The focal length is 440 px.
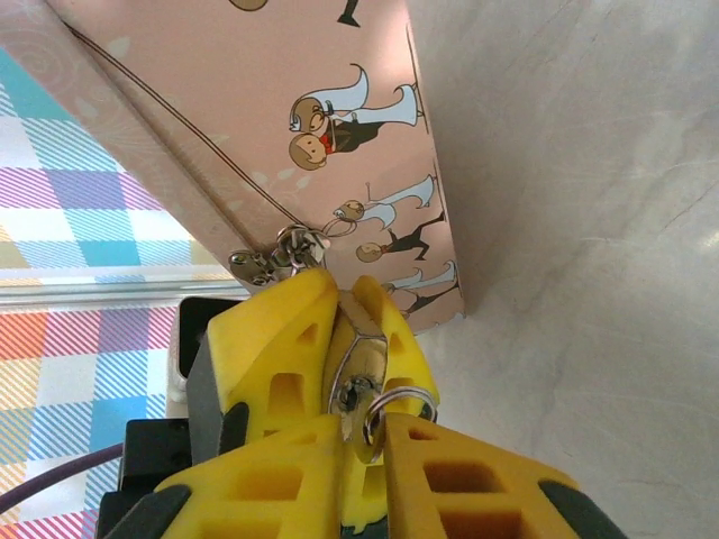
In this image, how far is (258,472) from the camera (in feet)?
0.235

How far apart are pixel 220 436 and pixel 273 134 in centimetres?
8.0

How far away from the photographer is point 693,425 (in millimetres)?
137

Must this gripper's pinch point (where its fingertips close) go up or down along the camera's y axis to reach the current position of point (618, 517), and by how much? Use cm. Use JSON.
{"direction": "down", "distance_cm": 5.7}

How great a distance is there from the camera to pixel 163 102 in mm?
109

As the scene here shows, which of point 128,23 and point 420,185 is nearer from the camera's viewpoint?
point 128,23

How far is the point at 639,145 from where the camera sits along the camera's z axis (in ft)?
0.496

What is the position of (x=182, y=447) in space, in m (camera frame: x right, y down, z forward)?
(-0.057, 0.058, 0.145)

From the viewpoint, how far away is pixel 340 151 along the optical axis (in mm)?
133

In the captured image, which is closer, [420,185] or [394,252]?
[420,185]

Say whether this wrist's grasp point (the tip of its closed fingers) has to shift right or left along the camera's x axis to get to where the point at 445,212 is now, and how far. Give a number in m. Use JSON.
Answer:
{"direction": "right", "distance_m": 0.033}

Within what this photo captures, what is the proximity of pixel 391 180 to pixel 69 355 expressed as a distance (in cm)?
86.9

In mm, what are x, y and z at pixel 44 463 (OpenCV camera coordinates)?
(-509, 316, 718)

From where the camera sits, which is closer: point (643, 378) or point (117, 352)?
point (643, 378)

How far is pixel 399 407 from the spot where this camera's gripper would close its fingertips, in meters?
0.028

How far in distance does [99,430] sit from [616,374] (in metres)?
0.842

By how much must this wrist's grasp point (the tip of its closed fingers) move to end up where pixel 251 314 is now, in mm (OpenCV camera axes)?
(-28, -24, 21)

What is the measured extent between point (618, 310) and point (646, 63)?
8.6 cm

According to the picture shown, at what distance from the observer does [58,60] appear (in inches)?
3.73

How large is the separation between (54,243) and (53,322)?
7.55 inches

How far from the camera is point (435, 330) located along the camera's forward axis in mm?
291

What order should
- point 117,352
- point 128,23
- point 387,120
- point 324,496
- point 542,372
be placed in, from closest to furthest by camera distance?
point 324,496 < point 128,23 < point 387,120 < point 542,372 < point 117,352

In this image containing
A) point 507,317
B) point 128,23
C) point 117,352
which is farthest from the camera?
point 117,352

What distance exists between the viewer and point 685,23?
0.136 metres

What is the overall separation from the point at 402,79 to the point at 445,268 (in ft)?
0.310

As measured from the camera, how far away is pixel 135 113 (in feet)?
0.357

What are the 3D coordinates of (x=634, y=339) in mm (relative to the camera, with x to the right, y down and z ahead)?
(99, 24, 155)
